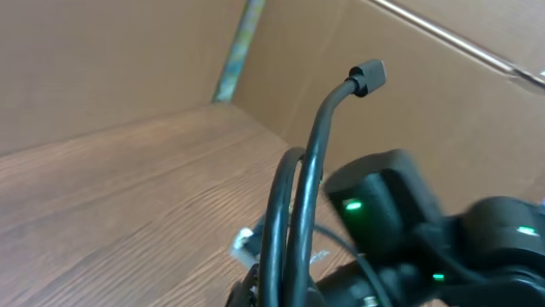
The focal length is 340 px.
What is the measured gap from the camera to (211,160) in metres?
0.795

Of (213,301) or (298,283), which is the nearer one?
(298,283)

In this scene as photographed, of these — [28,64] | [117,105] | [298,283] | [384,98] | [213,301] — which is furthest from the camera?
[384,98]

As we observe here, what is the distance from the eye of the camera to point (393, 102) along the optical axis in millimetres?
798

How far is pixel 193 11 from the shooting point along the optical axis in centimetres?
76.1

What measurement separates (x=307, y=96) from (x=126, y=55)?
452 mm

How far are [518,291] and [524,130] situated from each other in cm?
61.9

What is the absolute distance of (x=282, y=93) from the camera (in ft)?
3.154

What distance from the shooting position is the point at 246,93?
1.032 m

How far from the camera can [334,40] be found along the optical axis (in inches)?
32.81

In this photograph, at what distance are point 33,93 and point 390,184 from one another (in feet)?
1.972

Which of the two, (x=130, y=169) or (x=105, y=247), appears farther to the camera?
(x=130, y=169)

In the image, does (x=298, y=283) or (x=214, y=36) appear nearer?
(x=298, y=283)

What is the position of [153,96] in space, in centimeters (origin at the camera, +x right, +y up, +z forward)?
(-27.8, 13.2, 80.7)

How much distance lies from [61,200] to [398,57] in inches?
28.70

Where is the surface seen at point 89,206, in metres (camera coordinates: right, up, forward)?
(-0.305, -0.089, 0.569)

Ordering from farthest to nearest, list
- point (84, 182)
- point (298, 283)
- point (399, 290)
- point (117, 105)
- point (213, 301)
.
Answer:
point (117, 105) → point (84, 182) → point (213, 301) → point (399, 290) → point (298, 283)

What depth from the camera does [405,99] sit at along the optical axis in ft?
2.565

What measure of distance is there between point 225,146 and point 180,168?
0.517 feet

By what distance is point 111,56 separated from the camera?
0.656 metres

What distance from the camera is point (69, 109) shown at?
64.6cm

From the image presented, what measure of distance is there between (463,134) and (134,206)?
0.700 m

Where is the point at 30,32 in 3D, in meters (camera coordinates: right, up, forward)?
(-0.365, 0.182, 0.524)
